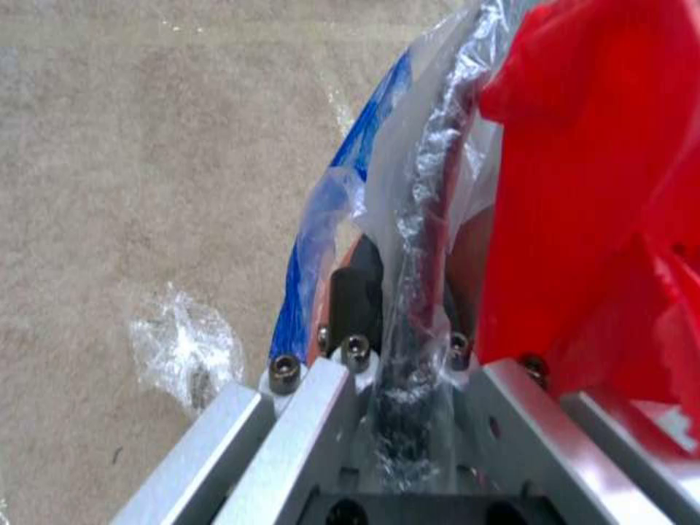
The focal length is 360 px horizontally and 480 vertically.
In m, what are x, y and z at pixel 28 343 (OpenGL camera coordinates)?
(-0.349, -0.066, -0.383)

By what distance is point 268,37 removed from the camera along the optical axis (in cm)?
68.5

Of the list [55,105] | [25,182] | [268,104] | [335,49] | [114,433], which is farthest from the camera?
[335,49]

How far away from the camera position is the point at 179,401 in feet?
1.301

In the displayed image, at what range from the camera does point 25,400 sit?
36.6 centimetres

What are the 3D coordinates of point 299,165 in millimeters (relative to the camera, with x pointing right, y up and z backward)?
(-88, 123, -613)

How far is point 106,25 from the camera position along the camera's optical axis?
1.816 ft

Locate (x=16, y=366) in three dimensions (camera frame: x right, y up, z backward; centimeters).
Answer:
(-35.2, -8.3, -37.3)

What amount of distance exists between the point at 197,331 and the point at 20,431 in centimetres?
17.9

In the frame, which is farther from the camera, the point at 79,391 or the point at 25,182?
the point at 25,182

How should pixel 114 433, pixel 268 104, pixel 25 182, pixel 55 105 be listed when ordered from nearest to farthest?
pixel 114 433 → pixel 25 182 → pixel 55 105 → pixel 268 104

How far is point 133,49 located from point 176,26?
8.2cm

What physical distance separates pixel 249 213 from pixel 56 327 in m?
0.255

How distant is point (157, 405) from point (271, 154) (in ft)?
1.089

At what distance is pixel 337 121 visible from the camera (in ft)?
2.239

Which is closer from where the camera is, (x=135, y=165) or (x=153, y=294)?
(x=153, y=294)

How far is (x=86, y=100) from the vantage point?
0.502 m

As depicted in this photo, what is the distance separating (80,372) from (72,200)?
6.71 inches

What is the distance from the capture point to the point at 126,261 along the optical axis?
1.481ft

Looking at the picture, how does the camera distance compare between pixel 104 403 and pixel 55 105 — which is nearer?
pixel 104 403

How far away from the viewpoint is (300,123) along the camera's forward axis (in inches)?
25.40

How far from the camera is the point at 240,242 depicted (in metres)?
0.523

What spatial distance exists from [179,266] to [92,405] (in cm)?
15.3
